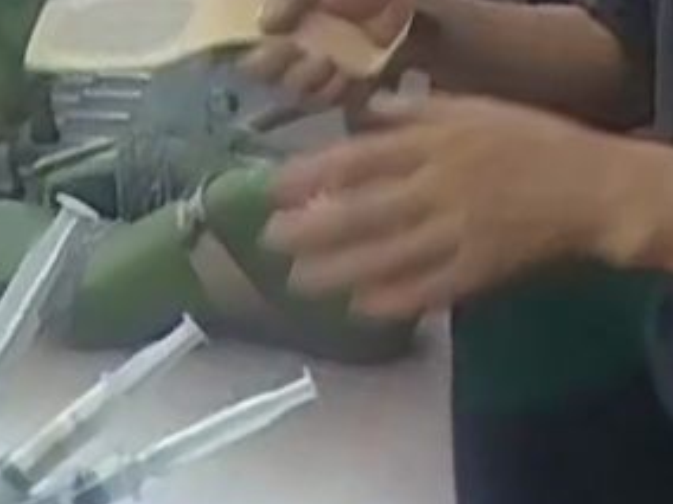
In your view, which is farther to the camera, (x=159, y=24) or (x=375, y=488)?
(x=159, y=24)

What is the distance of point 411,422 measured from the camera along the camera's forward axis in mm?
725

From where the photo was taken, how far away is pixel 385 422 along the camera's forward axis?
71.9cm

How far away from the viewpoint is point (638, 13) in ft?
3.44

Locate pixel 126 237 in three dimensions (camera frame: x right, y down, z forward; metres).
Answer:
(-0.108, -0.007, 0.752)

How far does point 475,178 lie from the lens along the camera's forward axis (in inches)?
25.64

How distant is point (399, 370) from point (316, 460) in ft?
0.30

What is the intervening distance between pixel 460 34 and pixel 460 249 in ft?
1.23

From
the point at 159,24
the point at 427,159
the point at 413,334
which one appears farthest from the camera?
the point at 159,24

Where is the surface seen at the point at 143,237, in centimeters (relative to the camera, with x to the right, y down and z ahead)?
(-9.9, -0.7, 74.8)

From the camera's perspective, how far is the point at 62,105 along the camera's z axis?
1.29 m

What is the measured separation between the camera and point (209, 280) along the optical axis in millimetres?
763

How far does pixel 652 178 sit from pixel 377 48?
0.30 metres

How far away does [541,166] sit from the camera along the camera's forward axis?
0.65 meters

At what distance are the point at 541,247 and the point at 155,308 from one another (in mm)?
225

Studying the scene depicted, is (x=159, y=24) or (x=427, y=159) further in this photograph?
(x=159, y=24)

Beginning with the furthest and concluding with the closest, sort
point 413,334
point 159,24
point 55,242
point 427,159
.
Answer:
point 159,24
point 413,334
point 427,159
point 55,242

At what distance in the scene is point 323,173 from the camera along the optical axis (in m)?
0.69

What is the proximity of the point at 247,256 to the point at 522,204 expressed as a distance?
0.538 ft

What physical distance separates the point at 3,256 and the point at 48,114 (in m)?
0.51

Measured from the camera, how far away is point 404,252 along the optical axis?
2.195ft

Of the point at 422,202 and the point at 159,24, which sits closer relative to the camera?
the point at 422,202

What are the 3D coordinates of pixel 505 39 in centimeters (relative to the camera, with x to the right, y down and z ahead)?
(12.5, -15.7, 105.4)
